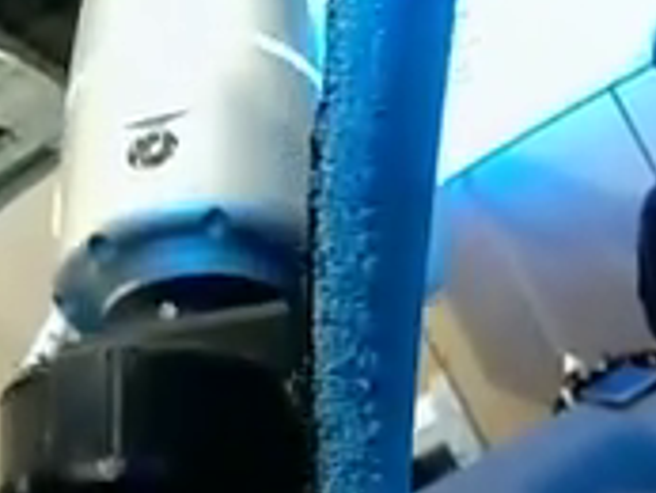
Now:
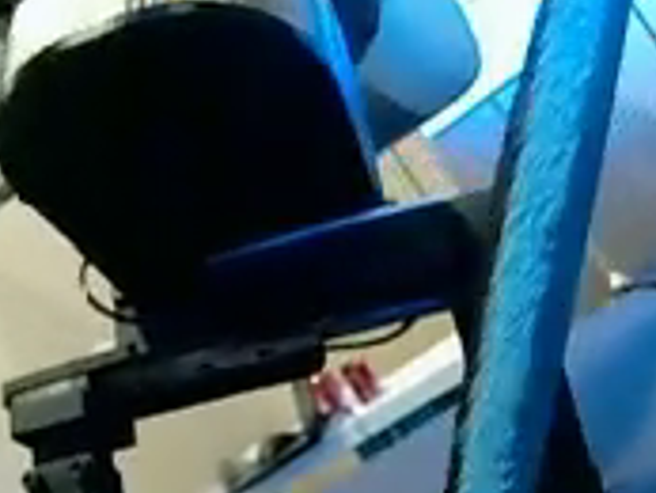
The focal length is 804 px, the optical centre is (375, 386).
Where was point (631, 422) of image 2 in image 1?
out of view
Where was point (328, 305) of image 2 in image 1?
out of view
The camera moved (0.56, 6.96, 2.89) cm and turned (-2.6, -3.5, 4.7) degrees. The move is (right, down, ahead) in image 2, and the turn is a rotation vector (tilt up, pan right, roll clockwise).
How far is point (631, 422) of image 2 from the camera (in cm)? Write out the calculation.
Same point in image 1: out of view, so can't triangulate
Depth: about 56.4 cm
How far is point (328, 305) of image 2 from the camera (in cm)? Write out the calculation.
Same point in image 1: out of view, so can't triangulate
Depth: about 17.6 cm
